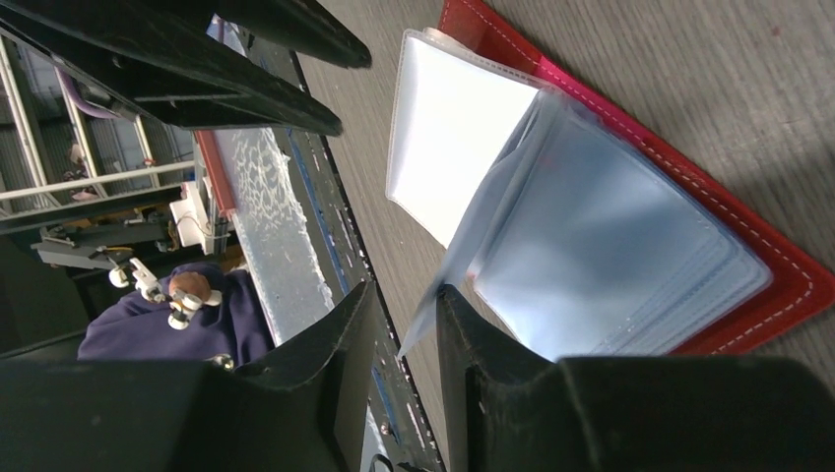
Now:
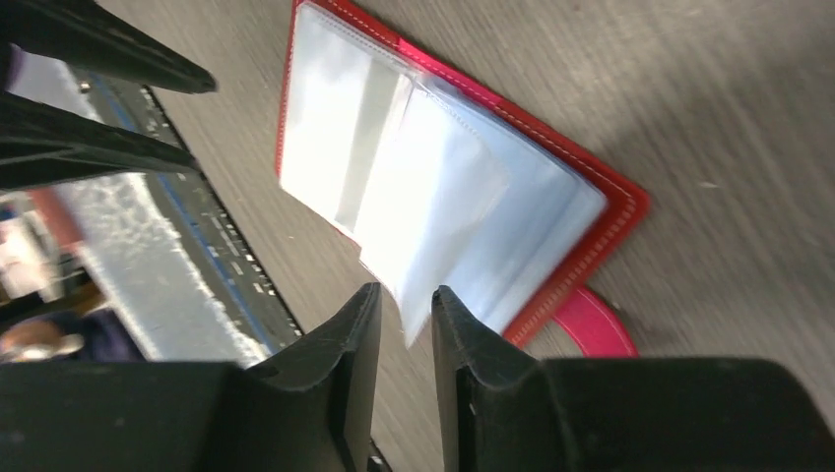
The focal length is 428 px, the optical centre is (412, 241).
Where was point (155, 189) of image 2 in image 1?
[294, 175]
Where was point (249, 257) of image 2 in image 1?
[361, 252]
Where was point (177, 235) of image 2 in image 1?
[305, 219]
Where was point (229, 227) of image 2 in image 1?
[349, 221]
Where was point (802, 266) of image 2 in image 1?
out of view
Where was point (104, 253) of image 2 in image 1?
[249, 222]
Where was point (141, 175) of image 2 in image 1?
[285, 159]
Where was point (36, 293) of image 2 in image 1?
[198, 245]
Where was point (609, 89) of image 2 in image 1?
[803, 138]
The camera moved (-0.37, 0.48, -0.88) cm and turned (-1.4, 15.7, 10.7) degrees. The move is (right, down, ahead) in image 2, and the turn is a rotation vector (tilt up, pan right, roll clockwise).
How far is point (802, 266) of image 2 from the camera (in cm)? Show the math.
In image 1: out of view, so can't triangulate
Depth by eye ≈ 11.1 cm
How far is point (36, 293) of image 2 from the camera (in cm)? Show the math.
In image 1: (198, 245)
Lens distortion: small
Without the rotation = (198, 245) rotated by (1.4, -15.7, -10.7) degrees = (29, 295)
Shift in x = 29 − 36 = -7 px, too small to triangulate
Depth by eye ≈ 89.0 cm
